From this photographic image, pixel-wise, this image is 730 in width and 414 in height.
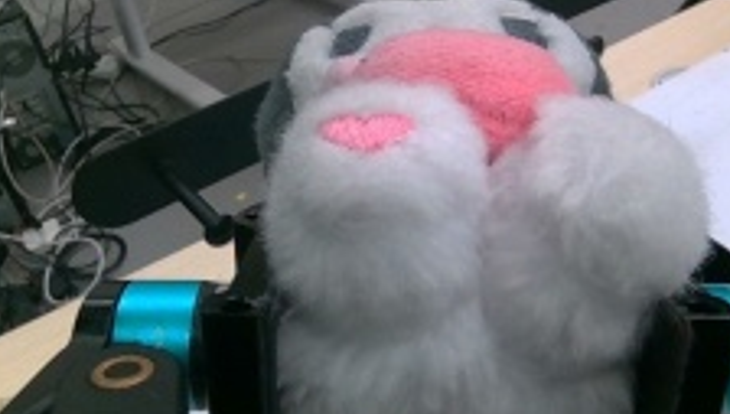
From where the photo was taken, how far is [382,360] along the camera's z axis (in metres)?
0.070

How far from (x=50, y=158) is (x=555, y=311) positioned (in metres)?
1.683

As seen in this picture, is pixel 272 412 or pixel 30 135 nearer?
pixel 272 412

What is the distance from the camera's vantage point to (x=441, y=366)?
2.69 inches

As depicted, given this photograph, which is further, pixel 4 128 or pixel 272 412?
pixel 4 128

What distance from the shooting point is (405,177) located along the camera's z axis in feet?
0.220

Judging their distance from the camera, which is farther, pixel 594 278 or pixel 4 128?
pixel 4 128

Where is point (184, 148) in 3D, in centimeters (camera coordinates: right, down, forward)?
(-5.2, -1.7, 20.5)

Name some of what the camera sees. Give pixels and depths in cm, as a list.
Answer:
- plush toy (461, 252): 6.8 cm

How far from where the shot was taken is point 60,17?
215.6 cm

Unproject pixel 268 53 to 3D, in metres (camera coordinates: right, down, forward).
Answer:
(-0.258, -0.411, 1.909)

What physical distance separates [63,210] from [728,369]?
1544mm

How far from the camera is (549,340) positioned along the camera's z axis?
0.068 metres

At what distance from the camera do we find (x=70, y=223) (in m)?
1.424

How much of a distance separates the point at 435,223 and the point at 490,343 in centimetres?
1.3

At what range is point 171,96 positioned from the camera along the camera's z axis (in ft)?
5.777

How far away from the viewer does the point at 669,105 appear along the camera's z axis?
50.8cm
